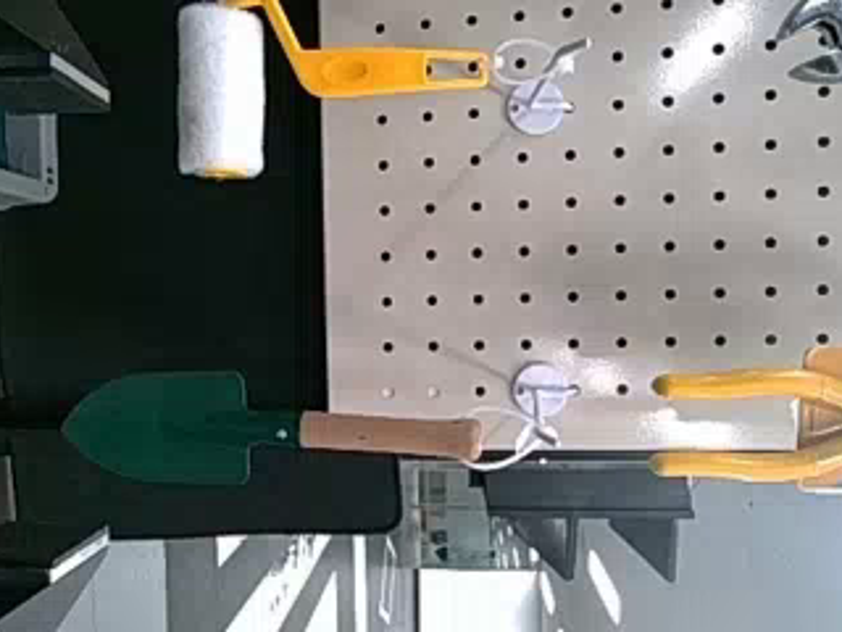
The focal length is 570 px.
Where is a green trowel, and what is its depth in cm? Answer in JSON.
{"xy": [261, 430], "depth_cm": 28.5}
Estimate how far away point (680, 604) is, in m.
2.221
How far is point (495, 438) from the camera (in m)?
0.357
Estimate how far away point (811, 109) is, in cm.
32.9
